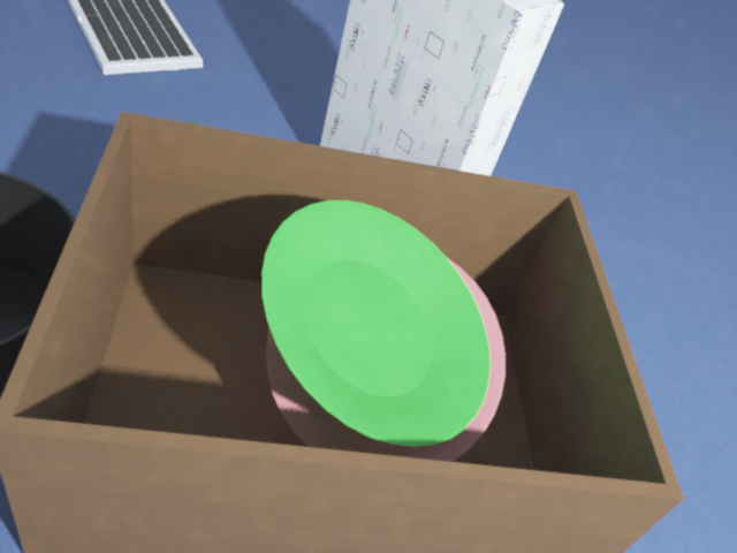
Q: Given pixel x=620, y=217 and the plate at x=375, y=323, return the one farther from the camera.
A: pixel x=620, y=217
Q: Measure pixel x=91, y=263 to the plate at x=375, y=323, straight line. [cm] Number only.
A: 21.1
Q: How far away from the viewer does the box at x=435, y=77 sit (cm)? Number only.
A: 65.8
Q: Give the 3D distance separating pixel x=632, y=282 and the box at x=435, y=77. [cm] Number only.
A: 36.7
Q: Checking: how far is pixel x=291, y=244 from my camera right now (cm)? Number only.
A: 50.5
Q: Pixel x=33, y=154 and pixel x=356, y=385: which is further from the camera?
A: pixel x=33, y=154
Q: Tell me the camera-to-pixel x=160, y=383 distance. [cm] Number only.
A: 60.2
